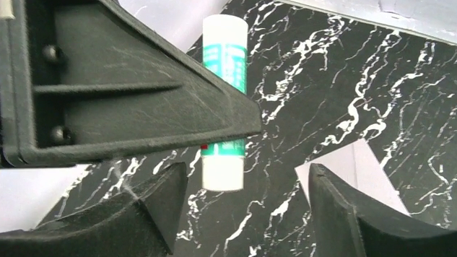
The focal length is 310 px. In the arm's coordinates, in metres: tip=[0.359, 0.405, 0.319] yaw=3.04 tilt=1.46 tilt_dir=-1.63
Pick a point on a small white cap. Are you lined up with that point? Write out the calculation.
Small white cap: pixel (222, 166)
Where the gripper would land, going straight down: (245, 170)
Offset right in the picture ≈ -0.001 m
Offset up in the picture ≈ -0.009 m
Picture right, in the arm's axes = (cos(yaw), sin(yaw)) = (cos(3.04), sin(3.04)) = (-0.995, 0.101)
Picture up, in the arm's axes = (-sin(yaw), cos(yaw)) = (-0.101, -0.995)
Move = offset right · picture right + offset up · picture up = -0.001 · (-0.995, 0.101) + (-0.009) · (-0.101, -0.995) = (0.002, 0.009) m
Target = tip + move = (0.359, 0.405) + (0.002, 0.009) = (0.361, 0.414) m
Length of the move = √(0.002² + 0.009²) = 0.009 m
Lined up (within 0.02 m)? 0.009 < 0.02, so yes
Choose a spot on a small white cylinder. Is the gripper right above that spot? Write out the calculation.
Small white cylinder: pixel (224, 28)
Where the gripper would land, going straight down: (245, 170)
Offset right in the picture ≈ 0.009 m, after correcting for the viewing angle (in raw pixels, the point is left of the landing spot)
Offset up in the picture ≈ 0.042 m
Picture right, in the arm's axes = (cos(yaw), sin(yaw)) = (cos(3.04), sin(3.04)) = (-0.995, 0.101)
Picture up, in the arm's axes = (-sin(yaw), cos(yaw)) = (-0.101, -0.995)
Move = offset right · picture right + offset up · picture up = 0.009 · (-0.995, 0.101) + 0.042 · (-0.101, -0.995) = (-0.013, -0.041) m
Target = tip + move = (0.359, 0.405) + (-0.013, -0.041) = (0.346, 0.364) m
Length of the move = √((-0.013)² + (-0.041)²) = 0.043 m
Lined up (within 0.02 m)? 0.043 ≥ 0.02, so no
